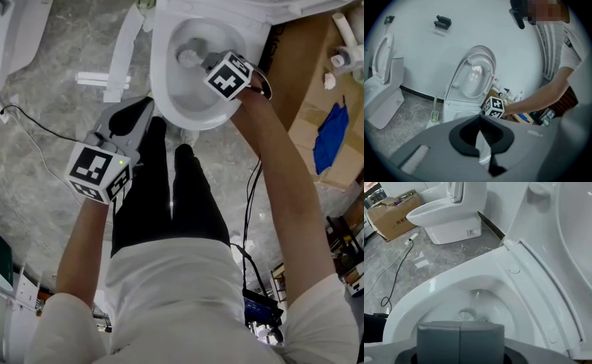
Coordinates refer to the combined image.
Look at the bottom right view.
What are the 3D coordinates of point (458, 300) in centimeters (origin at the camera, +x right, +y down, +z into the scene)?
(-7.1, 10.0, 31.6)

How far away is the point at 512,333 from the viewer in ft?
0.890

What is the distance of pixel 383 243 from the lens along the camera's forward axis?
1125 millimetres

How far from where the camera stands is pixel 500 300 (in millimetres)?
314

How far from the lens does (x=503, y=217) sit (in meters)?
0.835

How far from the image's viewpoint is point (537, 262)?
0.221 metres

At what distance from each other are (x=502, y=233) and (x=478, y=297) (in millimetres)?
835

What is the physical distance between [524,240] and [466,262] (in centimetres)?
17.4

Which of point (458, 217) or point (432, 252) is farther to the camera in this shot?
point (432, 252)

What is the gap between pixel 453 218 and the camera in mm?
773

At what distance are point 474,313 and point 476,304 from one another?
69 mm

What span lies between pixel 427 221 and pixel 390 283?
29.11 inches

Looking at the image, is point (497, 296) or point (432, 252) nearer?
point (497, 296)

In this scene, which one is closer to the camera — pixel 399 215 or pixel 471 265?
pixel 471 265

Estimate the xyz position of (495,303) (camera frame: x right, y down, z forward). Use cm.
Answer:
(6.9, 11.3, 33.3)

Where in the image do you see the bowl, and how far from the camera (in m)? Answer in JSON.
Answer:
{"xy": [441, 300], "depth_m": 0.248}

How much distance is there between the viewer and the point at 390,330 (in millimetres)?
138

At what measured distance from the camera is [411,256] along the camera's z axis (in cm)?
87.4
